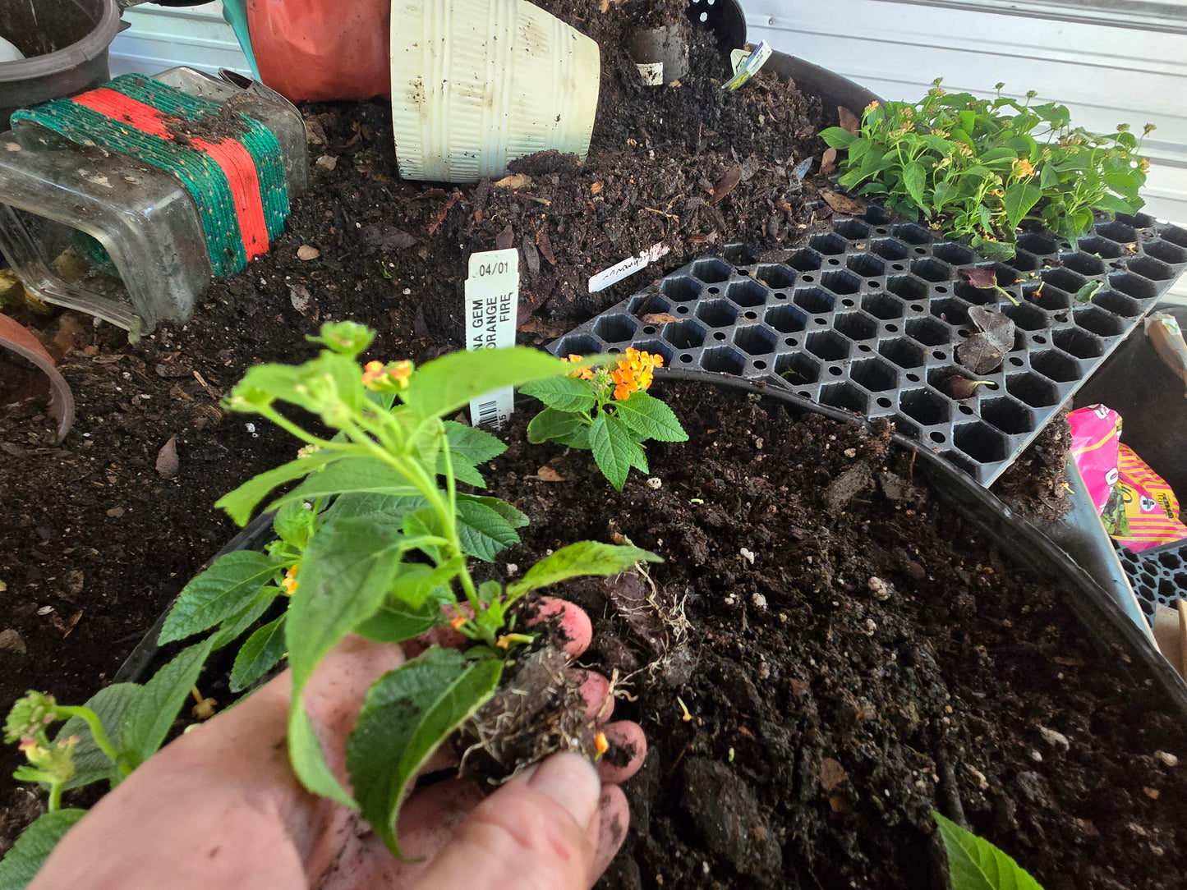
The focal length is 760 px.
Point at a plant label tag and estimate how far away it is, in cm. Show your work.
Pixel: (491, 323)
Edge pixels: (489, 425), (494, 252)
Span in pixels = √((494 − 489)² + (425 − 252)²) = 173 px
Physical span ≈ 8.8 cm
Distance from the camera = focal length × physical span / span in pixels = 760 × 8.8 / 173 = 38.7 cm
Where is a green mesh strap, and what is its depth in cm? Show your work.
Pixel: (183, 156)
Edge pixels: (52, 101), (285, 215)
Span in pixels = √((285 − 52)² + (215 − 101)²) = 259 px
Physical span ≈ 15.6 cm
Distance from the camera = focal length × physical span / span in pixels = 760 × 15.6 / 259 = 45.8 cm
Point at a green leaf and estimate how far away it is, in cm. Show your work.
Pixel: (330, 617)
Edge pixels: (301, 781), (359, 517)
Span in pixels = √((359 − 301)² + (781 − 517)²) = 270 px
Physical span ≈ 6.8 cm
Distance from the camera = focal length × physical span / span in pixels = 760 × 6.8 / 270 = 19.1 cm
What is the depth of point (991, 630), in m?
0.362
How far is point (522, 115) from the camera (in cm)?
49.9
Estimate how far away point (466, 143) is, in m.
0.499
